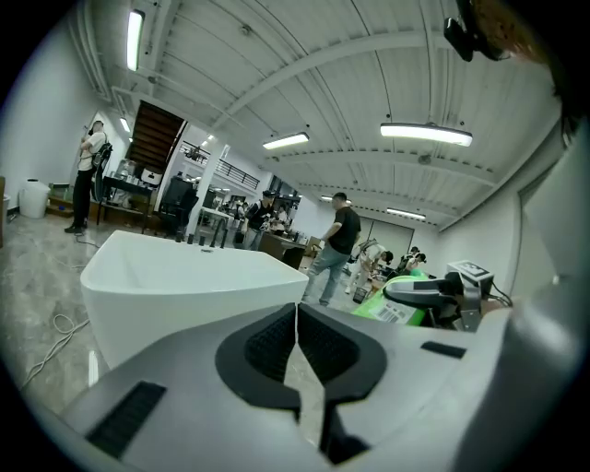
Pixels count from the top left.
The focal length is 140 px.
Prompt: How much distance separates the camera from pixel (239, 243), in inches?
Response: About 161.7 in from the camera.

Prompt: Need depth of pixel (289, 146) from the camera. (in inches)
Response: It's roughly 125.9 in from the lens.

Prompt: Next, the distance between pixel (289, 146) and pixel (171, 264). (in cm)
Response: Roughly 360.1 cm.

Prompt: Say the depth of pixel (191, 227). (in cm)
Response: It's 296.3 cm away.

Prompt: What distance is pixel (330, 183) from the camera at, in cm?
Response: Roughly 478.4 cm from the viewpoint.

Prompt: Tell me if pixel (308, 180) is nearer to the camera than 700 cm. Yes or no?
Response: Yes.

